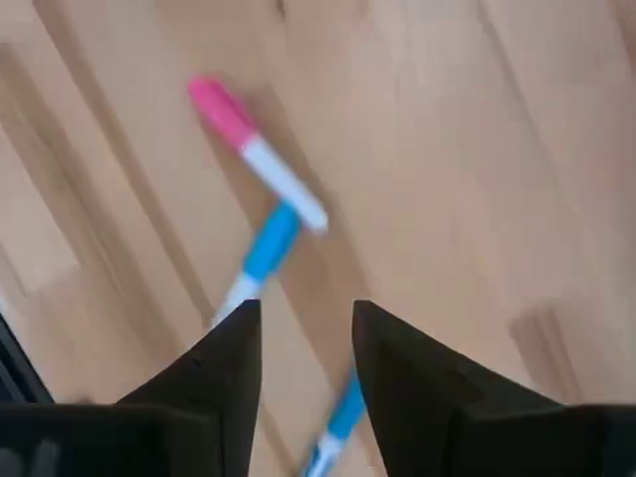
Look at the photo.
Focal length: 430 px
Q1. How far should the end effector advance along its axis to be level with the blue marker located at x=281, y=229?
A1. About 0.090 meters.

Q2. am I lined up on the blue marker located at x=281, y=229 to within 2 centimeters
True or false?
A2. true

